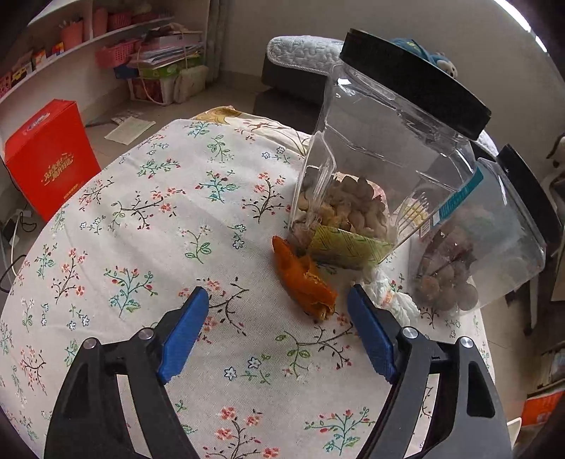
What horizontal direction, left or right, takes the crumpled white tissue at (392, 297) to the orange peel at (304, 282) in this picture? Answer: Left
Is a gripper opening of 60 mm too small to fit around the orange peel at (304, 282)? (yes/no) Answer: No
